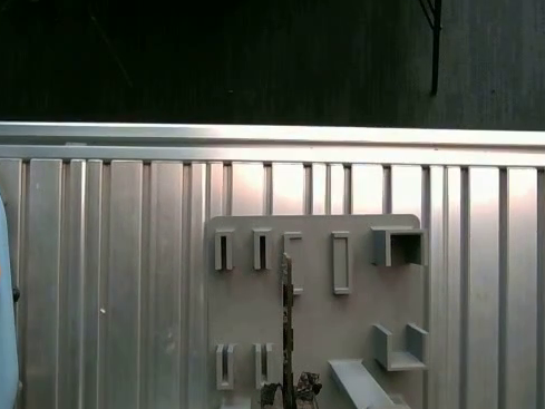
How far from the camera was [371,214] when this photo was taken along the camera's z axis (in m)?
0.442

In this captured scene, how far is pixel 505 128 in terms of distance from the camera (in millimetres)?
1315

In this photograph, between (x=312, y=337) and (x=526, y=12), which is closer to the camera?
(x=312, y=337)

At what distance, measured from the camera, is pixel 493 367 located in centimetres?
44.1

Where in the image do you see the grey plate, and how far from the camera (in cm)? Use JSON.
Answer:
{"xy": [349, 318], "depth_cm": 42.9}

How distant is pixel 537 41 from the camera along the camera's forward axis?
1.346m

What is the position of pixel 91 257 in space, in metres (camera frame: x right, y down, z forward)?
(-0.176, 0.052, 0.423)

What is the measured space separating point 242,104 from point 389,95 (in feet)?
1.394

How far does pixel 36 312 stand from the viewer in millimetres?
417

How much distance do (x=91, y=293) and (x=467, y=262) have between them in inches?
14.69

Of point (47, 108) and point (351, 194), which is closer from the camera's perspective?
point (351, 194)

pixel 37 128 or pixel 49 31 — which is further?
pixel 49 31

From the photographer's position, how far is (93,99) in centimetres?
124.3

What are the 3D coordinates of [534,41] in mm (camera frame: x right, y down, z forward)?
(780, -485, 1345)

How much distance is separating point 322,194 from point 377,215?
57mm

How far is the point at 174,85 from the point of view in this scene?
49.52 inches

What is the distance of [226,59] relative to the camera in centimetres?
127.1

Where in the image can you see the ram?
(288,309)

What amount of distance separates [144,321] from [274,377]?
0.137 metres
